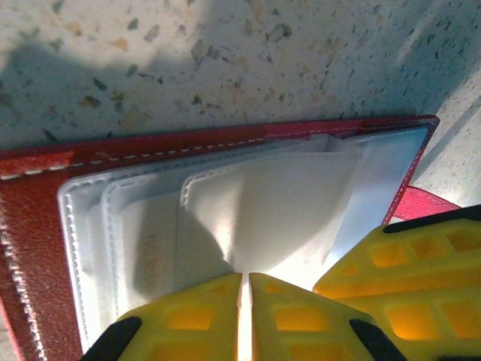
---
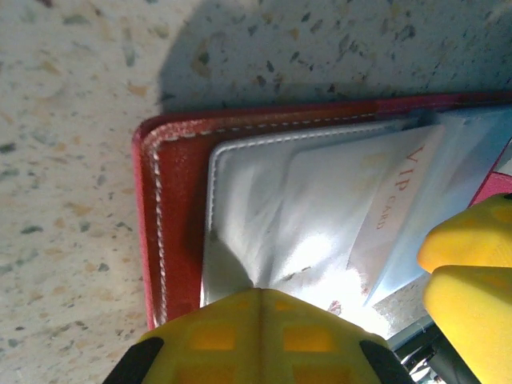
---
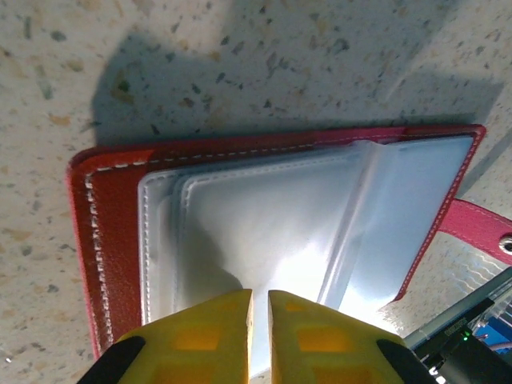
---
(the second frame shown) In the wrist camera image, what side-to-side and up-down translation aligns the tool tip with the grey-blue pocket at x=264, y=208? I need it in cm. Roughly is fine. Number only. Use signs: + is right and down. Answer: [0, -3]
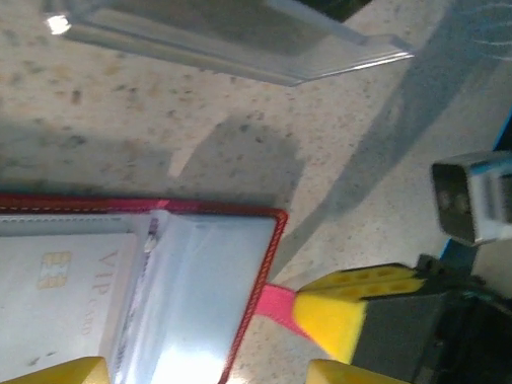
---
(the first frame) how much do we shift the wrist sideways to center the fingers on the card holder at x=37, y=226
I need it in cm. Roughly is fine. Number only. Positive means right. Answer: -4
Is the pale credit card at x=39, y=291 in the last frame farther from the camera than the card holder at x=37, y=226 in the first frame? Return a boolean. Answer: True
